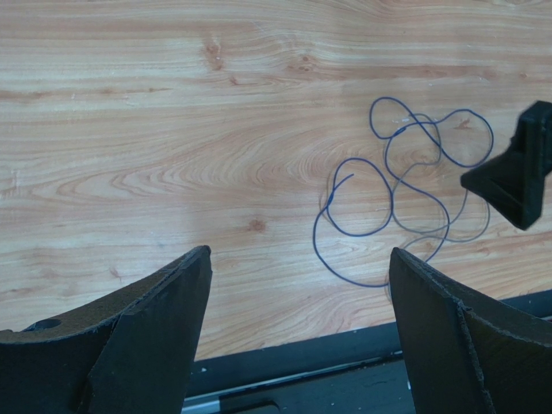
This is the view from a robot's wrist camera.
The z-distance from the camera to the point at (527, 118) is 23.0 centimetres.
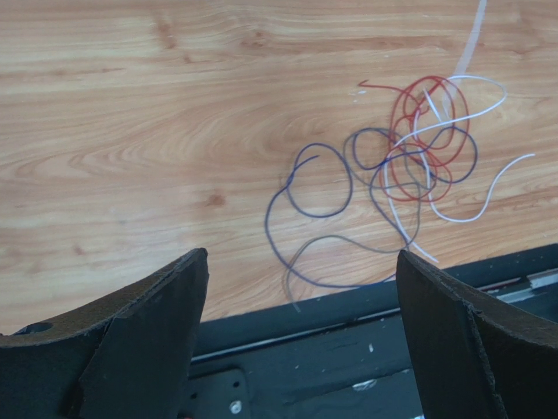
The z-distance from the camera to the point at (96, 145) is 36.0 centimetres.
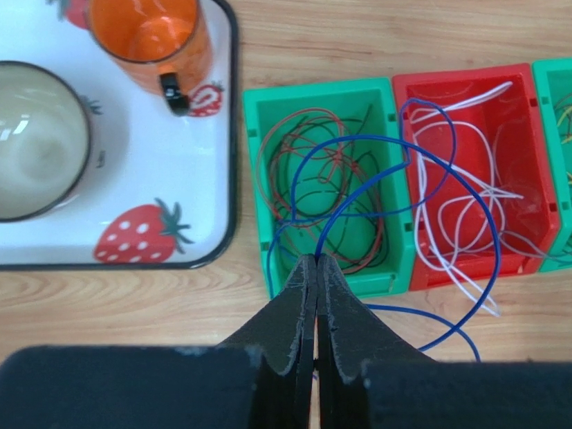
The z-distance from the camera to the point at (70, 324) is 41.7 centimetres.
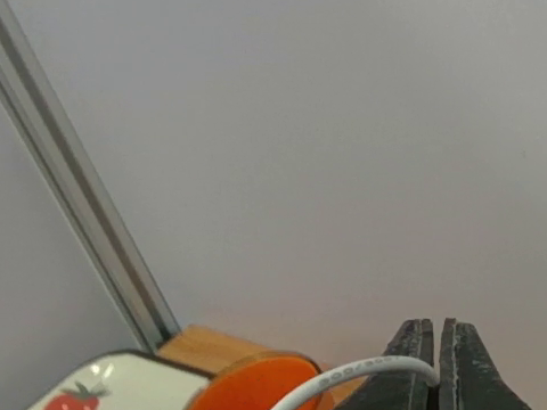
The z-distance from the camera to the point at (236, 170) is 51.6 centimetres.
